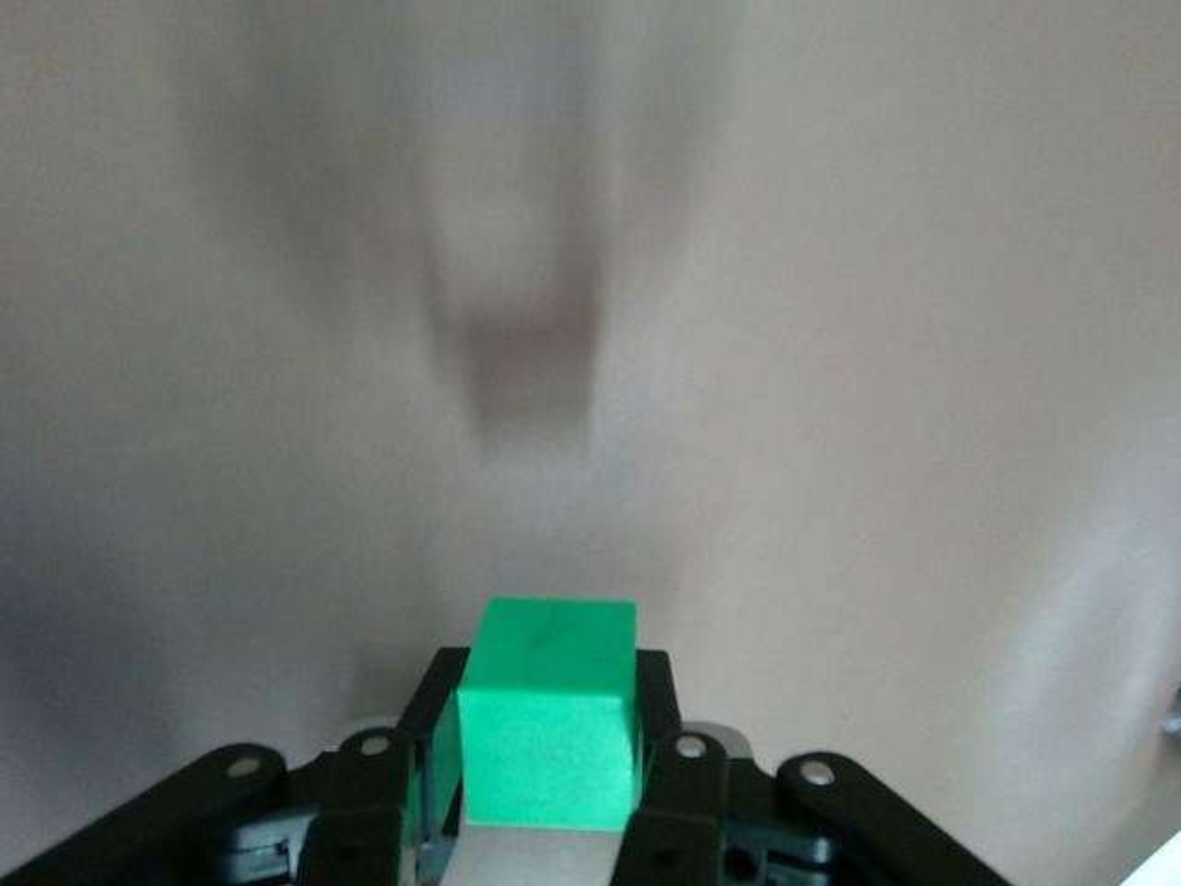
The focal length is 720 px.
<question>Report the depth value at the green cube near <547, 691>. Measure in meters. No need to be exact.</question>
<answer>0.13 meters</answer>
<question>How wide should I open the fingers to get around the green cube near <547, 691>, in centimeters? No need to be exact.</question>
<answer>3 centimeters</answer>
